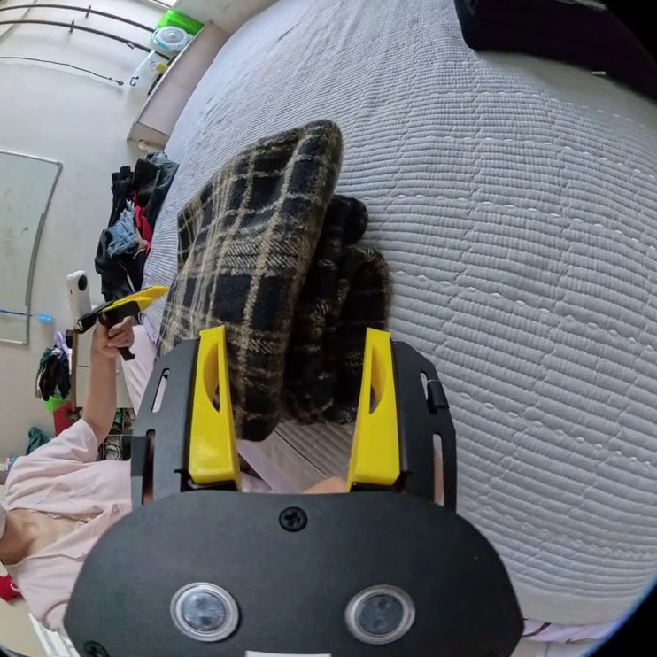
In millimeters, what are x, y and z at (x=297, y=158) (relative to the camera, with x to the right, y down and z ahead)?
(-17, -113, 141)

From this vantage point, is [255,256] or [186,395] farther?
[255,256]

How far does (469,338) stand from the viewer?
0.137m

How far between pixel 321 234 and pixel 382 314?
6.6cm

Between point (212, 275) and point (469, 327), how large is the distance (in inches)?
6.85

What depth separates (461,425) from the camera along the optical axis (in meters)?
0.132

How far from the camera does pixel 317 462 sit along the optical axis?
186 millimetres

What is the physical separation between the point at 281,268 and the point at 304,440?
142 mm

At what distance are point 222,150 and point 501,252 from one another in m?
0.549

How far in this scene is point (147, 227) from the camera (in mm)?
635

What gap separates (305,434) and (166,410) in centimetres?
14.7

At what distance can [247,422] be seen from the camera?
13.6 cm

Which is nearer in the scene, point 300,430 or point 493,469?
point 493,469

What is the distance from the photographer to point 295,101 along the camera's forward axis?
0.949 feet

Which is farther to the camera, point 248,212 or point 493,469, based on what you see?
point 248,212

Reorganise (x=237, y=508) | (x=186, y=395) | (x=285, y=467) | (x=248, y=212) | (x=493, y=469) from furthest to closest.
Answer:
(x=285, y=467) > (x=248, y=212) > (x=493, y=469) > (x=186, y=395) > (x=237, y=508)

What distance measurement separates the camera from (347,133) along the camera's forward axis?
8.51 inches

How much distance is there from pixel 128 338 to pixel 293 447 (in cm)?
36.7

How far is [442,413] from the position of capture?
79 millimetres

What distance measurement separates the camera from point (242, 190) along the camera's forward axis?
165 mm

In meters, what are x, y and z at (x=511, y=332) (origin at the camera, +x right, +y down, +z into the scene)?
(0.107, 0.003, 0.123)

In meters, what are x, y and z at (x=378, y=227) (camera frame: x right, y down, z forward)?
(0.040, -0.078, 0.181)

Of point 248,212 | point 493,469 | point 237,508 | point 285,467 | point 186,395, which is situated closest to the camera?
point 237,508
